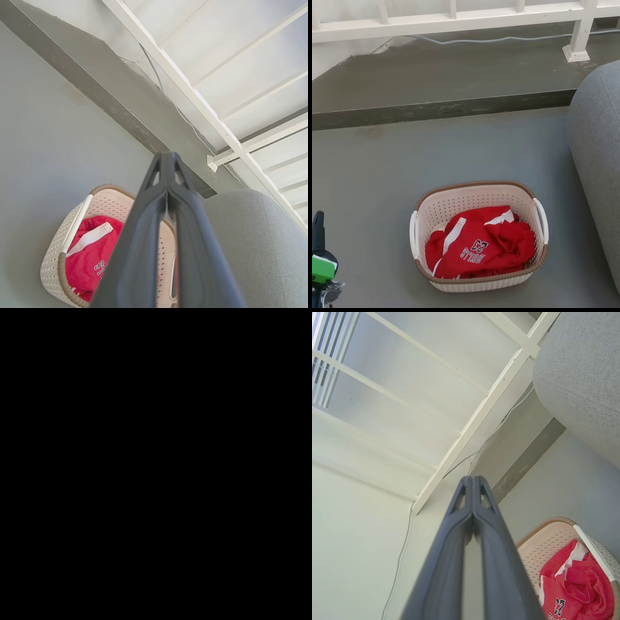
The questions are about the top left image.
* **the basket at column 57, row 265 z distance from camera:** 0.328 meters
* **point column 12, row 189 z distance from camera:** 0.451 meters
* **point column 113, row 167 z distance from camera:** 0.689 meters
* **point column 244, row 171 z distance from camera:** 1.322 meters
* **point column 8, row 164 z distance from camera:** 0.465 meters
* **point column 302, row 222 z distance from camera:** 1.248 meters
